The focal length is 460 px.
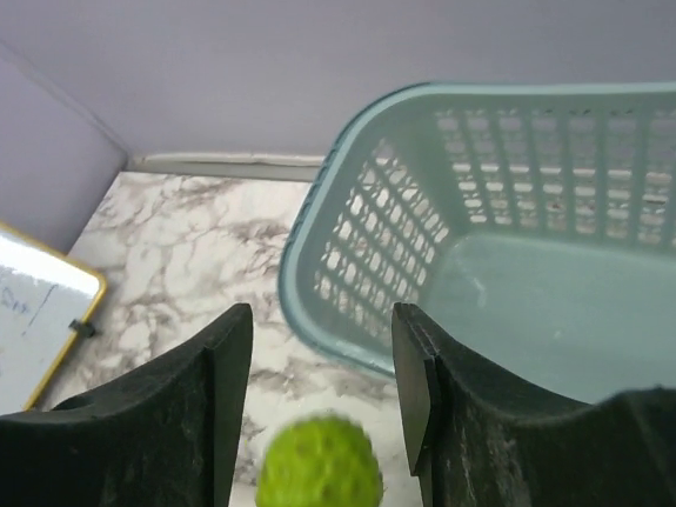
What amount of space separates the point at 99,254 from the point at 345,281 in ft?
1.781

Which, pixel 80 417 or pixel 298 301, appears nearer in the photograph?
pixel 80 417

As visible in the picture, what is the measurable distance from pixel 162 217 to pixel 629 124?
608 mm

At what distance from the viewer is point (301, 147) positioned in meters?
0.600

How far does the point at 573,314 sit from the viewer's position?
36.7 centimetres

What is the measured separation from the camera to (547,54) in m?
0.336

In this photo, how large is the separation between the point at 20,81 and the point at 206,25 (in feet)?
1.416

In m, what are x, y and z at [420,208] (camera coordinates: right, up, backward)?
(0.070, 0.038, -0.392)

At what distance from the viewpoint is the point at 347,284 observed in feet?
1.095

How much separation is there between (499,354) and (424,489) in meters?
0.305

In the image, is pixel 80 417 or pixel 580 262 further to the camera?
pixel 580 262

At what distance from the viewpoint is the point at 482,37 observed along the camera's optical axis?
34.4 cm

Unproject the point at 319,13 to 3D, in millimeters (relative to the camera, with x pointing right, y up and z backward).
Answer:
(-16, 199, -383)

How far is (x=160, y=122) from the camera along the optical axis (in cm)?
69.2

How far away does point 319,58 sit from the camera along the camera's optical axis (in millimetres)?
433

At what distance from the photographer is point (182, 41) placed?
0.487m

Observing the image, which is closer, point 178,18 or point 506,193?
point 506,193

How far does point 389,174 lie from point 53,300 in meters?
0.514

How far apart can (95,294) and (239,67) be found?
0.362 metres

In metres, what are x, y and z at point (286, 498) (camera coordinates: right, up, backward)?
(-0.028, -0.131, -0.246)

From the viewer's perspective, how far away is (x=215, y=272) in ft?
1.908

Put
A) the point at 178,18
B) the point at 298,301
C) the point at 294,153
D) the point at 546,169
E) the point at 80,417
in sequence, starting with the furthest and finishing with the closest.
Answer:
the point at 294,153 > the point at 178,18 > the point at 546,169 > the point at 298,301 > the point at 80,417

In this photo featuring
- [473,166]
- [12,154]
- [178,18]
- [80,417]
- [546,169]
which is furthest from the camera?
[12,154]
